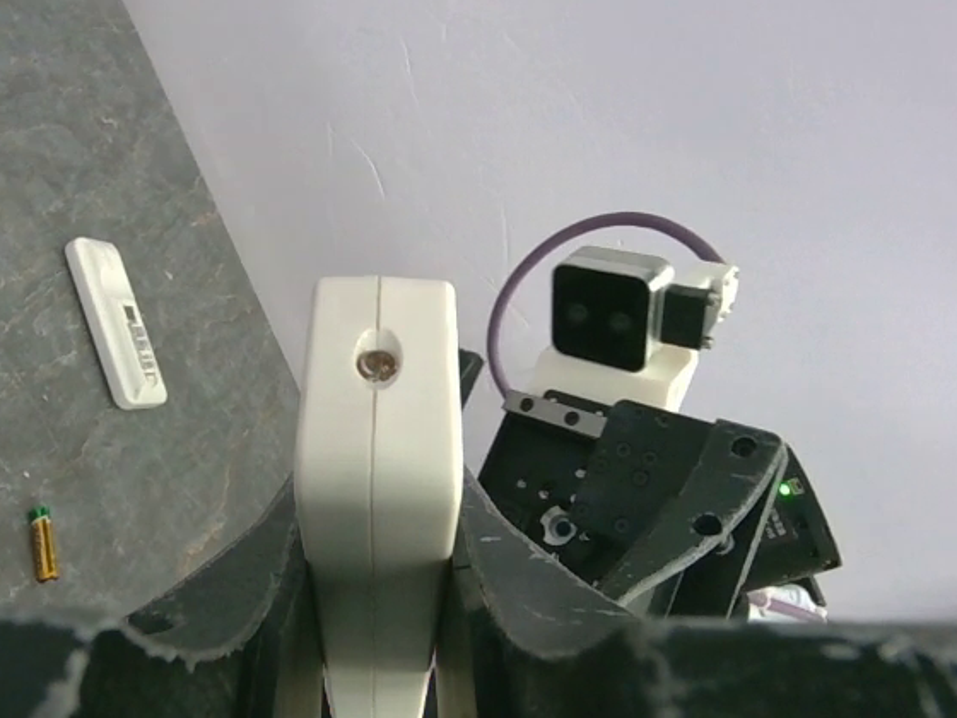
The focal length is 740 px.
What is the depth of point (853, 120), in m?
0.661
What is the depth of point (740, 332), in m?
0.723
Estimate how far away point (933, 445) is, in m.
0.704
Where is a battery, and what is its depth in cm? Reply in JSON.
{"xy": [43, 537], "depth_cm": 42.2}
